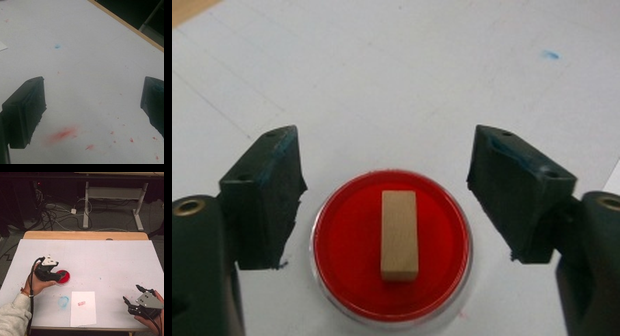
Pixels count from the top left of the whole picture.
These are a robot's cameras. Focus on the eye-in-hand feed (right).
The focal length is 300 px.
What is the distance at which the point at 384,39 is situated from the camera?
0.798 feet

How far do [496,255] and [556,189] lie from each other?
0.298ft

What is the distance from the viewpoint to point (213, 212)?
6.7 cm

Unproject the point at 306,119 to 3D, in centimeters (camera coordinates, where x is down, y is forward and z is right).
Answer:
(-3.3, 20.2, -6.1)

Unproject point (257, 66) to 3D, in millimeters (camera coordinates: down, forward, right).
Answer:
(-80, 228, -108)

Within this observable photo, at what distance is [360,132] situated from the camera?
19.8 centimetres

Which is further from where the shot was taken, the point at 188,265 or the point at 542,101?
the point at 542,101

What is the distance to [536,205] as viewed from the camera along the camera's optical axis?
8.2cm

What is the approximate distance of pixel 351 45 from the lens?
0.240 metres

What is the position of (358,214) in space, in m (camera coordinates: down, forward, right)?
(0.024, 0.155, -0.019)

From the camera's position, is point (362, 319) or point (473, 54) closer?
point (362, 319)

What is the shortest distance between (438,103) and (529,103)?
0.061m

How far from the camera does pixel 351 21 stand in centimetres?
25.5

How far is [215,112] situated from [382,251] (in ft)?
0.544

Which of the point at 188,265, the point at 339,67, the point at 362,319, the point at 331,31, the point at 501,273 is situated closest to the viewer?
the point at 188,265

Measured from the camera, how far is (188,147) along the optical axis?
0.189 meters

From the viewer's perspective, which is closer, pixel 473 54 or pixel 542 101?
pixel 542 101

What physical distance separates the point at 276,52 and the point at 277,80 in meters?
0.032

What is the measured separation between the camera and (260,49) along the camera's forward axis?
0.237 m

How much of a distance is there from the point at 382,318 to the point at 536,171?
0.092 meters

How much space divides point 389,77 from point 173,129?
0.156m

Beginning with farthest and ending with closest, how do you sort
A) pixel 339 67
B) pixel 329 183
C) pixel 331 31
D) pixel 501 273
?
1. pixel 331 31
2. pixel 339 67
3. pixel 329 183
4. pixel 501 273

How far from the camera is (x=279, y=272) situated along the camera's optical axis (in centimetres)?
15.2
